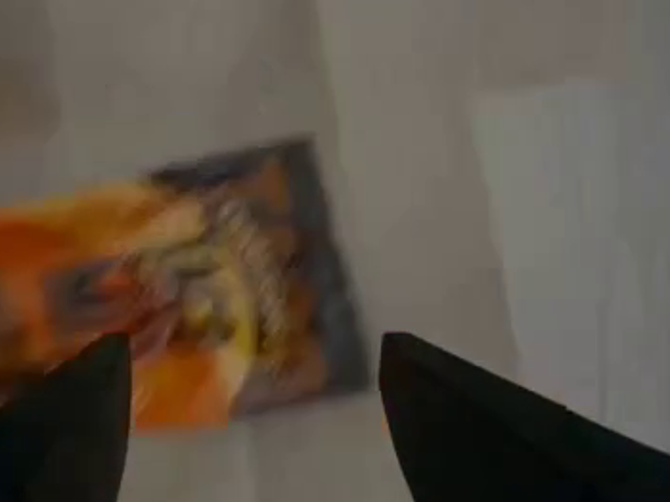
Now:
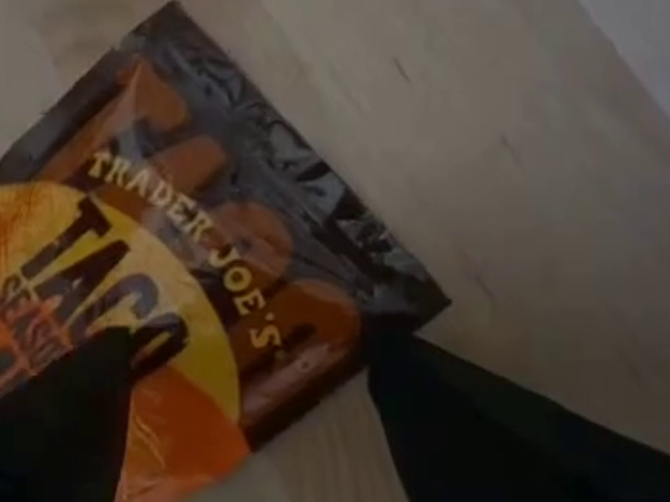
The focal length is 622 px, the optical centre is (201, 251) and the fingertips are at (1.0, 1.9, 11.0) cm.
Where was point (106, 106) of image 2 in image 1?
[242, 177]
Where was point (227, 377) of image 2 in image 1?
[240, 371]
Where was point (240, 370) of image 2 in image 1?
[249, 371]
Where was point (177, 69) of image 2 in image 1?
[294, 182]
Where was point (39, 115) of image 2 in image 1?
[190, 157]
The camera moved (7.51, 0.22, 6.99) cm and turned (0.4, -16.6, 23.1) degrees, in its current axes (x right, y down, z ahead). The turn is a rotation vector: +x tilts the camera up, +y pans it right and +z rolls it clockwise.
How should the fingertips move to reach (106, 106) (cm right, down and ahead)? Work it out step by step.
Match in image 1: (242, 177)
Lens distortion: small
Corrected for the turn = (242, 177) rotated by (-0.4, 16.6, -23.1) degrees = (392, 129)
Parallax in x = 392 - 106 = 286 px
Pixels from centre = 392 - 201 = 191 px
Depth = (focal length * move right - pixels from centre * move ahead) / parallax = (622 * 7.51 - 191 * 6.99) / 286 = (4671.22 - 1335.09) / 286 = 3336.13 / 286 = 11.7 cm
Right of the camera = (x - centre x) * depth / focal length = (106 - 201) * 11.7 / 622 = -1.8 cm
Down from the camera = (y - centre y) * depth / focal length = (106 - 251) * 11.7 / 622 = -2.7 cm
From the fingertips = (right, down, depth) - fingertips = (-1.8, -2.7, 11.7) - (1.0, 1.9, 11.0) = (-2.8, -4.6, 0.7) cm
Between the fingers? no
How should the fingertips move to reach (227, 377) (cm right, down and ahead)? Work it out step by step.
Match in image 1: (240, 371)
Lens distortion: small
Corrected for the turn = (240, 371) rotated by (-0.4, 16.6, -23.1) degrees = (475, 320)
Parallax in x = 475 - 227 = 248 px
Pixels from centre = 475 - 201 = 274 px
Depth = (focal length * move right - pixels from centre * move ahead) / parallax = (622 * 7.51 - 274 * 6.99) / 248 = (4671.22 - 1915.26) / 248 = 2755.96 / 248 = 11.1 cm
Right of the camera = (x - centre x) * depth / focal length = (227 - 201) * 11.1 / 622 = 0.5 cm
Down from the camera = (y - centre y) * depth / focal length = (377 - 251) * 11.1 / 622 = 2.2 cm
From the fingertips = (right, down, depth) - fingertips = (0.5, 2.2, 11.1) - (1.0, 1.9, 11.0) = (-0.5, 0.3, 0.1) cm
Between the fingers? yes
